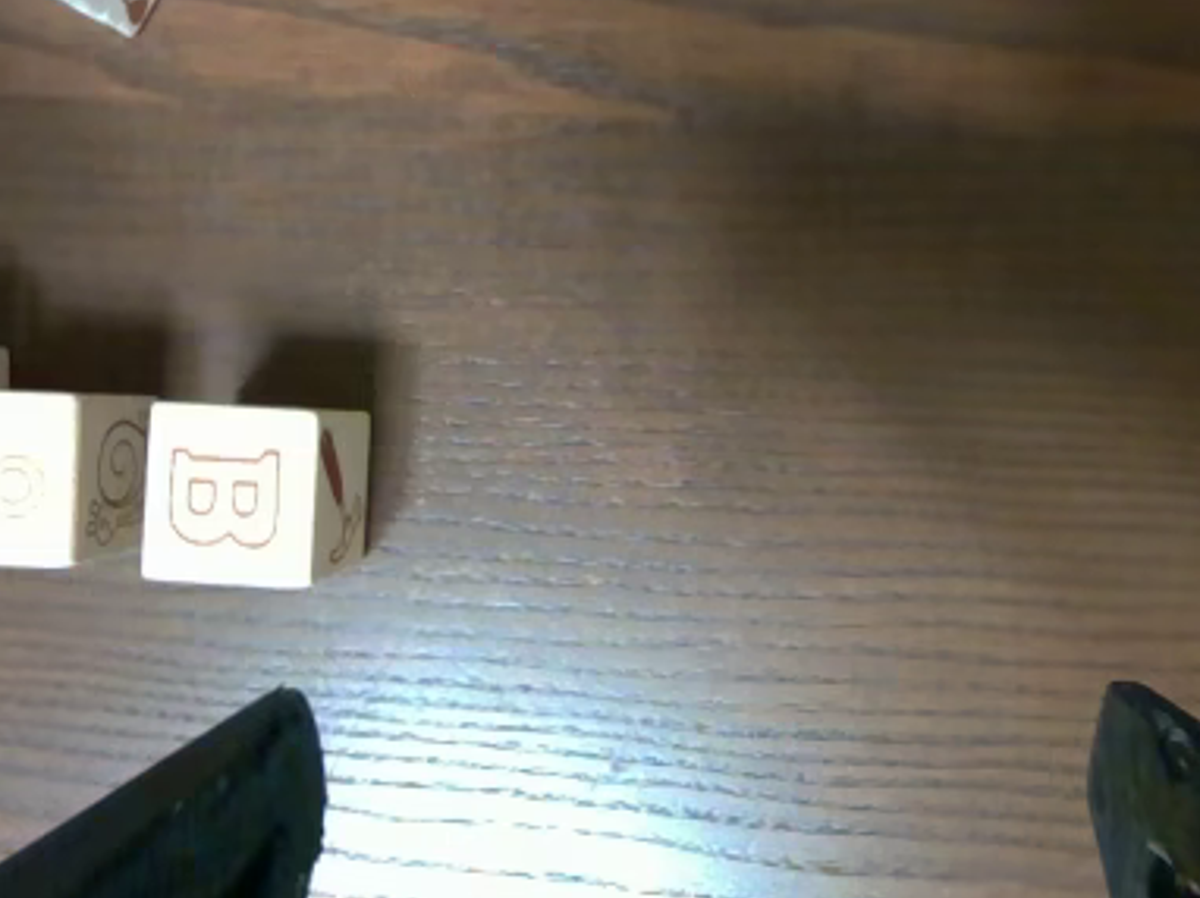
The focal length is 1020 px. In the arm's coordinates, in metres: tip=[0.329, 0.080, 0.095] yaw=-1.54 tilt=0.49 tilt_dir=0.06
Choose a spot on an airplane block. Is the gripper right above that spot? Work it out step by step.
Airplane block: at (23, 456)
Where the gripper would land: (700, 615)
Gap right in the image ≈ -0.116 m
Gap up in the image ≈ 0.031 m
Image right, in the arm's axes = (cos(yaw), sin(yaw)) = (cos(-1.54), sin(-1.54)) = (0.031, -1.000)
Image up, in the arm's axes = (-sin(yaw), cos(yaw)) = (1.000, 0.031)
Move = gap right × image right + gap up × image up = -0.116 × (0.031, -1.000) + 0.031 × (1.000, 0.031) = (0.027, 0.117) m
New position = tip + move = (0.329, 0.080) + (0.027, 0.117) = (0.356, 0.197) m
Distance to move = √(0.027² + 0.117²) = 0.120 m
Lined up (within 0.02 m)? 0.120 ≥ 0.02, so no
